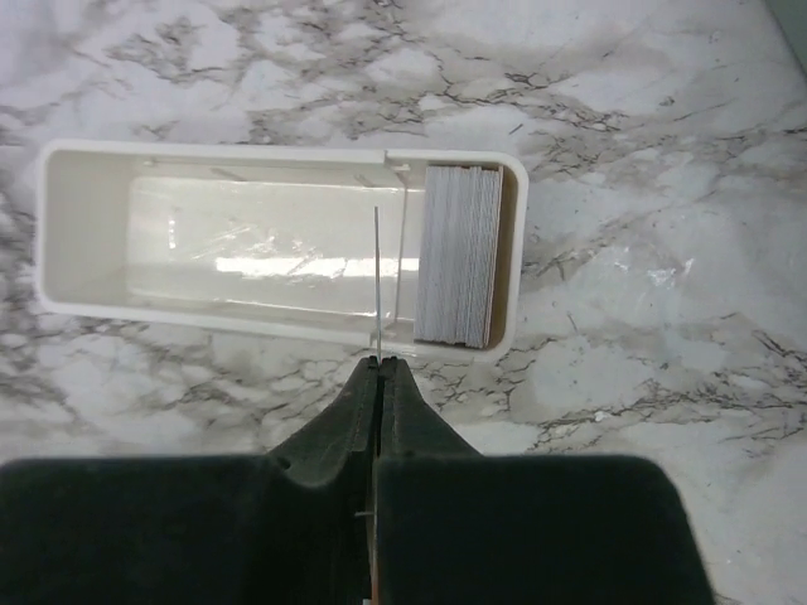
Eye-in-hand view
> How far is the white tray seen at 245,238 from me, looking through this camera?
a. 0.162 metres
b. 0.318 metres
b. 0.318 metres
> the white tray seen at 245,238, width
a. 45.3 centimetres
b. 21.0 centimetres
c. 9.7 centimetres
c. 9.7 centimetres
